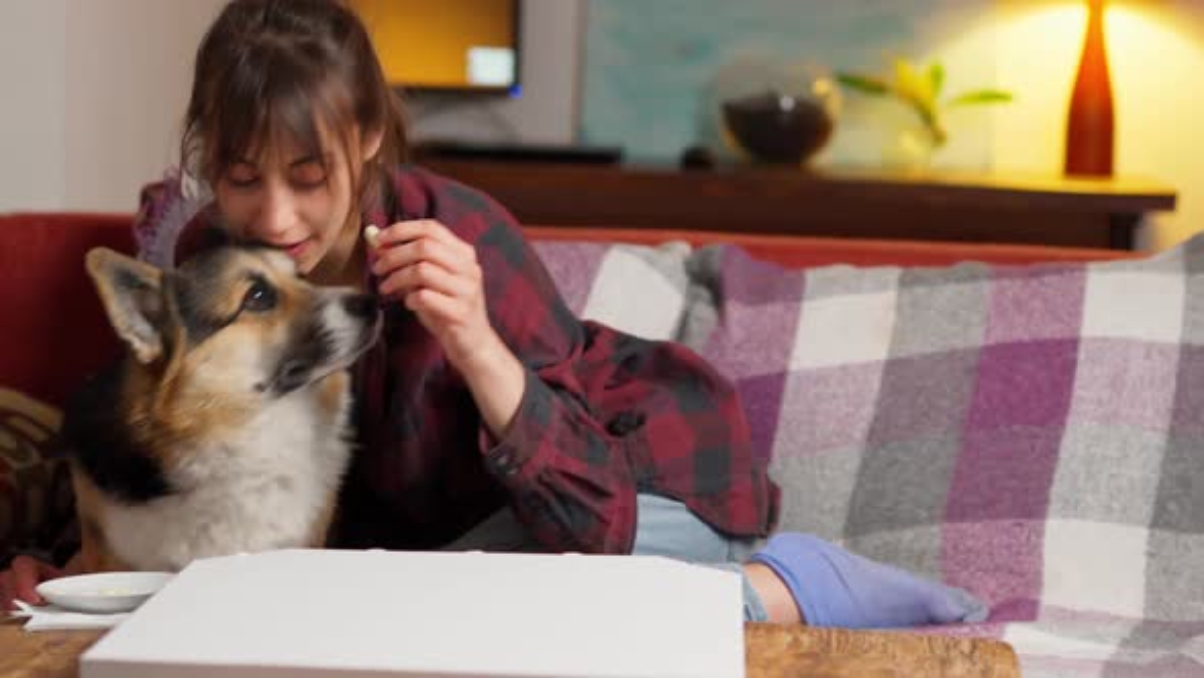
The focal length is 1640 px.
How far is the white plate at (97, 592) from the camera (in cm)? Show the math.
Endpoints: (36, 587), (163, 587)
Real size ≈ 9.1 cm
Size in pixels = 163 − 36 = 127 px
Distance = focal length × real size / size in pixels = 1640 × 9.1 / 127 = 117.5 cm
